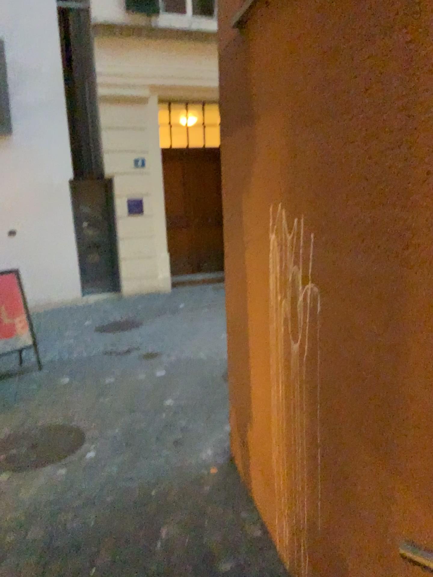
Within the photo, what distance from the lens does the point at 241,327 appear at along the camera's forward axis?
8.48ft

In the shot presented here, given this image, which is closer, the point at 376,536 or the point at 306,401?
the point at 376,536

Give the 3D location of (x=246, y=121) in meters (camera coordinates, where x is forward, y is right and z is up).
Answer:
(2.26, 0.14, 0.75)

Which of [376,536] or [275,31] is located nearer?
[376,536]

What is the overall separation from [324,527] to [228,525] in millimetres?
955

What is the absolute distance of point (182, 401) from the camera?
4.12 metres

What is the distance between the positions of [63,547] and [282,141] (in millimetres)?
2208

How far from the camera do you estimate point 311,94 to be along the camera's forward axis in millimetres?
1553

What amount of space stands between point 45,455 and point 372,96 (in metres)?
3.15

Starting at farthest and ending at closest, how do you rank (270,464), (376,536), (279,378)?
(270,464)
(279,378)
(376,536)

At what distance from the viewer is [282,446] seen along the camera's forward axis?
211 centimetres

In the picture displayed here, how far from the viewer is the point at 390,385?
123 centimetres

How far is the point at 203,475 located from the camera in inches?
117

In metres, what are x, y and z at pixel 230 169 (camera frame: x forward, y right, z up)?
(2.52, 0.08, 0.59)

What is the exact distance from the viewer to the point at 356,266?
1358 millimetres

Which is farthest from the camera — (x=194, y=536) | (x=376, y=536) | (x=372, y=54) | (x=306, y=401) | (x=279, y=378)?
(x=194, y=536)

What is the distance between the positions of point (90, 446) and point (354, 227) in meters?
2.77

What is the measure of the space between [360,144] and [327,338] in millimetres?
625

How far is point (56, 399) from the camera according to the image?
4.39m

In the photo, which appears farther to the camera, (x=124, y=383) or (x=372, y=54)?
(x=124, y=383)

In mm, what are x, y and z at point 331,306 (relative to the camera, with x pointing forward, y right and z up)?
(1529, 369, -78)

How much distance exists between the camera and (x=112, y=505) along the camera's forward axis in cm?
273

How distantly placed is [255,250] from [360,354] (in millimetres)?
1001
